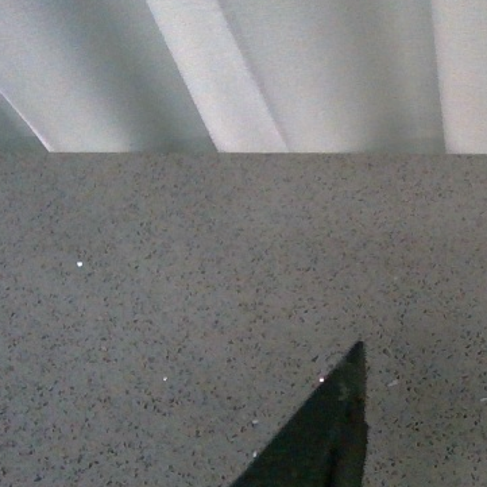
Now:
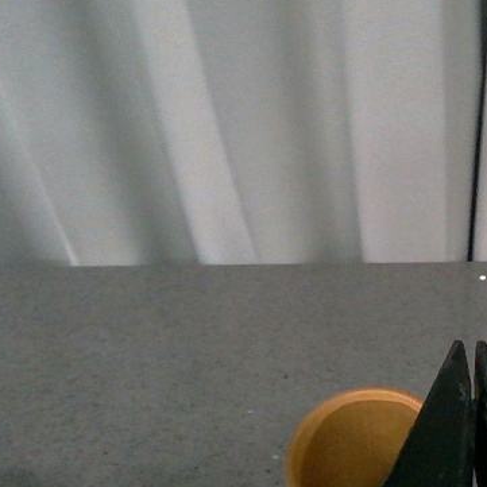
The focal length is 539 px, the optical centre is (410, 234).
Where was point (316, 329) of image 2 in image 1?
[368, 277]
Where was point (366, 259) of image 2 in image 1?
[452, 150]
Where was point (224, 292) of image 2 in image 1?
[239, 204]
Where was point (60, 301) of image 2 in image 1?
[24, 214]
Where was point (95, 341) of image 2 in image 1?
[55, 282]
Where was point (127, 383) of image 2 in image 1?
[85, 359]
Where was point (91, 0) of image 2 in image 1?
out of view
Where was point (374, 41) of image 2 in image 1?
out of view
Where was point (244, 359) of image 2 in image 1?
[255, 327]
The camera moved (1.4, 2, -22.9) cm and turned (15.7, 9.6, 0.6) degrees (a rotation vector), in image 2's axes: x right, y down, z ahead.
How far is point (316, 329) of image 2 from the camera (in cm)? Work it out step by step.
Match in image 1: (368, 277)
Lens distortion: small
Without the rotation = (368, 277) rotated by (-15.7, -9.6, -0.6) degrees = (270, 438)
Disparity in y = 438 − 329 = 109 px
Pixels from centre = 438 − 234 = 204 px
Depth = (focal length × move down − pixels from centre × move ahead) / disparity = (539 × 2 − 204 × (-22.9)) / 109 = (1078 − (-4671.6)) / 109 = 5749.6 / 109 = 52.7 cm
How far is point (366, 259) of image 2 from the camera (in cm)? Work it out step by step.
Match in image 1: (452, 150)
Lens distortion: small
Without the rotation = (452, 150) rotated by (-15.7, -9.6, -0.6) degrees = (361, 299)
Disparity in y = 299 − 259 = 40 px
Pixels from centre = 299 − 234 = 65 px
Depth = (focal length × move down − pixels from centre × move ahead) / disparity = (539 × 2 − 65 × (-22.9)) / 40 = (1078 − (-1488.5)) / 40 = 2566.5 / 40 = 64.2 cm
